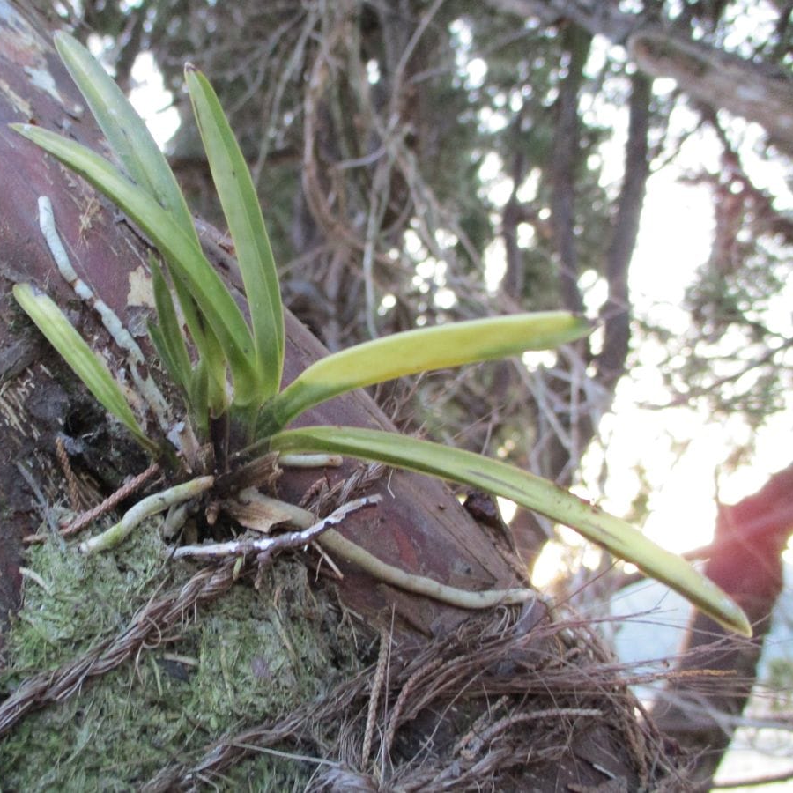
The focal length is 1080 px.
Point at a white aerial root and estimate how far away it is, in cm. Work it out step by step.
Location: (103, 314)
Opposite edges: (38, 197), (171, 424)
Apparent size = √((171 - 38)² + (424 - 197)²) = 263 px
Physical size ≈ 4.2 cm
Distance from the camera = focal length · physical size / apparent size = 1080 · 4.2 / 263 = 17.2 cm
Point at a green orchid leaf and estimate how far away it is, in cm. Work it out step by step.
Location: (523, 495)
Opposite edges: (274, 435), (747, 622)
Apparent size = √((747 - 274)² + (622 - 435)²) = 509 px
Physical size ≈ 6.9 cm
Distance from the camera = focal length · physical size / apparent size = 1080 · 6.9 / 509 = 14.6 cm
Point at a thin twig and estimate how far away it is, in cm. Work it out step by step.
Location: (275, 540)
Opposite edges: (175, 557), (378, 500)
Apparent size = √((378 - 175)² + (557 - 500)²) = 211 px
Physical size ≈ 3.0 cm
Distance from the camera = focal length · physical size / apparent size = 1080 · 3.0 / 211 = 15.4 cm
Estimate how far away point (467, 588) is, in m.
0.176
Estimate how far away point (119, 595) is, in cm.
15.9
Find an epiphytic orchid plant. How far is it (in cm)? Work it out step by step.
Location: (255, 350)
Opposite edges: (18, 128), (747, 630)
Apparent size = √((747 - 18)² + (630 - 128)²) = 885 px
Physical size ≈ 12.8 cm
Distance from the camera = focal length · physical size / apparent size = 1080 · 12.8 / 885 = 15.6 cm
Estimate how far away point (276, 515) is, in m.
0.162
